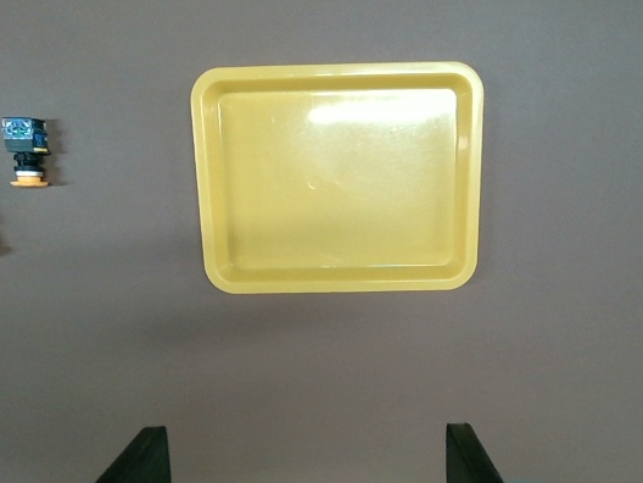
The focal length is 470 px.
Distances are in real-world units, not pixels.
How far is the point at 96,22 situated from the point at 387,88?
34.7cm

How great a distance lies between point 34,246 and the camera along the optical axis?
619 mm

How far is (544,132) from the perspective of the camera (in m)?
0.552

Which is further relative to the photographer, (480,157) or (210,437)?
(210,437)

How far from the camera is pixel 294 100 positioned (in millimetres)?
567

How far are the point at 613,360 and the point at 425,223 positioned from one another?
310 millimetres

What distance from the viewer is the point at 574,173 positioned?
0.558 m

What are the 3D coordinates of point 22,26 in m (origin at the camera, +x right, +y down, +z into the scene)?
(-0.349, -0.251, 0.571)

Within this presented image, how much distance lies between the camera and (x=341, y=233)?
59.2 cm

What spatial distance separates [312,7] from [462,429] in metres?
0.523

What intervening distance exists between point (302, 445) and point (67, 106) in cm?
53.0

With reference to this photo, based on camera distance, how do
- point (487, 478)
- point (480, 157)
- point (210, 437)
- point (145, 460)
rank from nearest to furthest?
point (487, 478) → point (145, 460) → point (480, 157) → point (210, 437)

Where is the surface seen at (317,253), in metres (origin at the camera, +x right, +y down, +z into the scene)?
(-0.005, 0.015, 0.598)

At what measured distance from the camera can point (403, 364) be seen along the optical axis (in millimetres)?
613

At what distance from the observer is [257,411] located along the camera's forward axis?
0.638 m

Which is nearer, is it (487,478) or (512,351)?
(487,478)

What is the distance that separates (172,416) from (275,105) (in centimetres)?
43.8

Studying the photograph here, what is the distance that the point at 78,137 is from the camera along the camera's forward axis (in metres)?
0.590

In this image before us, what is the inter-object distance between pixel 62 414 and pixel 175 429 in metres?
0.161

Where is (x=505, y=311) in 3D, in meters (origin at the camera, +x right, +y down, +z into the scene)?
(0.237, 0.090, 0.593)

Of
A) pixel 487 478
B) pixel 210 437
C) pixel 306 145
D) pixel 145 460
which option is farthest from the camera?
pixel 210 437

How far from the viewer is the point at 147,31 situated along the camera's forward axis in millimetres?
563

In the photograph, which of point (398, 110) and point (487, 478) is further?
point (398, 110)
